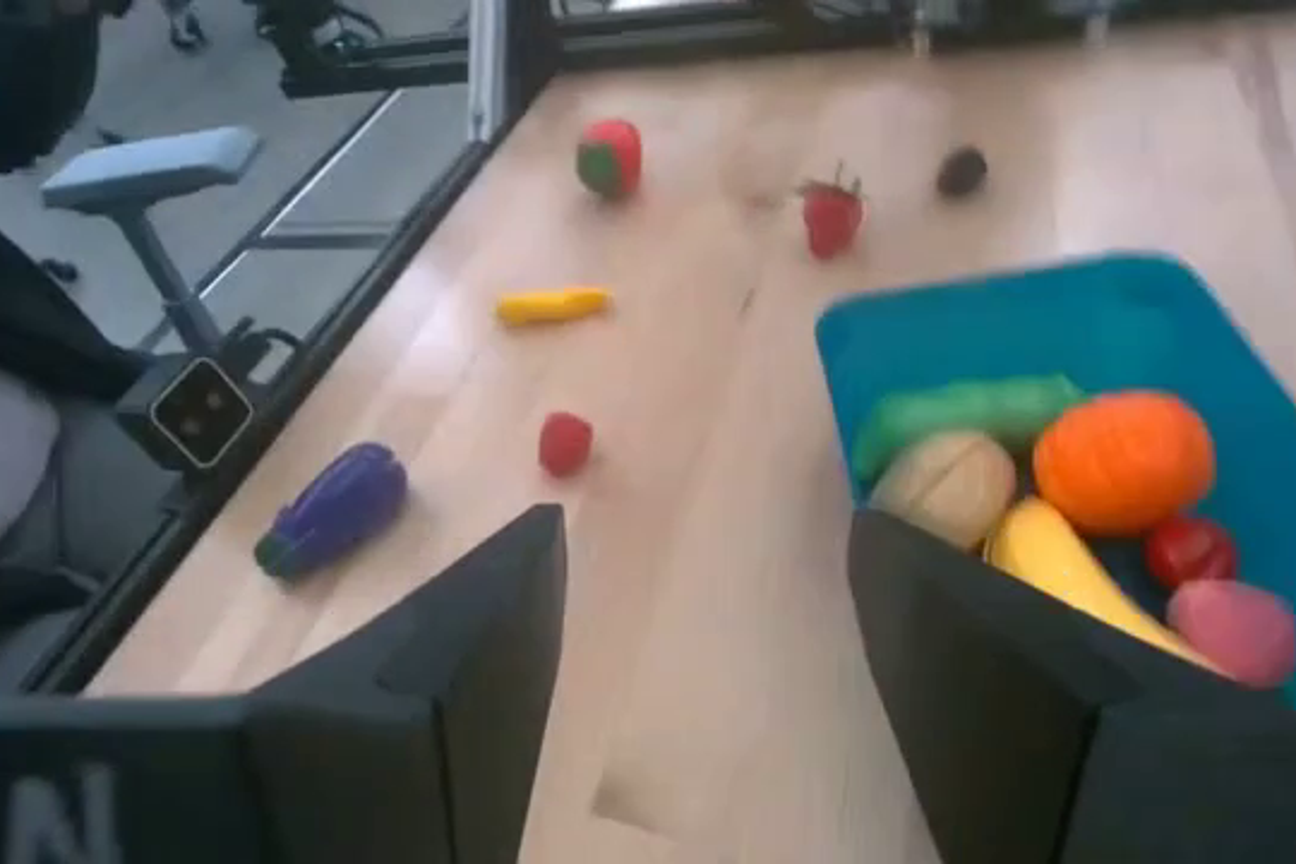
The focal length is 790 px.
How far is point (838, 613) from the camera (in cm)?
28.5
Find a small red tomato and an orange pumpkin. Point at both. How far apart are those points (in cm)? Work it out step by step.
Small red tomato: pixel (1194, 553), depth ≈ 25.0 cm
Orange pumpkin: pixel (1124, 452), depth ≈ 25.1 cm
Offset across the image ≈ 3.9 cm
Depth offset = 25.1 - 25.0 = 0.1 cm
Straight-line distance = sqrt(offset across the image^2 + depth offset^2) = sqrt(3.9^2 + 0.1^2) = 3.9 cm
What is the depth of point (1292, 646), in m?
0.22
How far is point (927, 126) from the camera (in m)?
0.50
